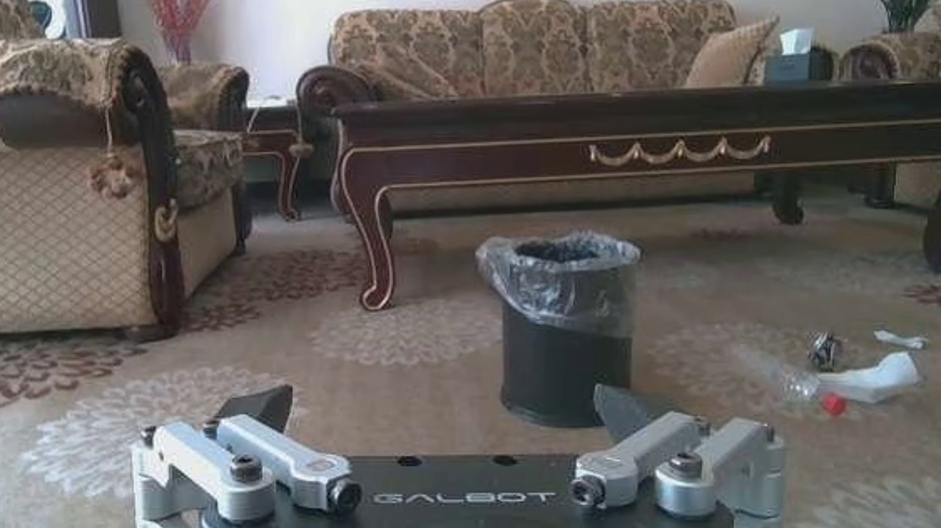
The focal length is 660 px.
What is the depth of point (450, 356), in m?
1.353
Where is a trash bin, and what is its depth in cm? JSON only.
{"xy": [564, 326], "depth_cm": 99.5}
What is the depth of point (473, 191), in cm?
270.8
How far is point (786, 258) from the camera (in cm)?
195.5
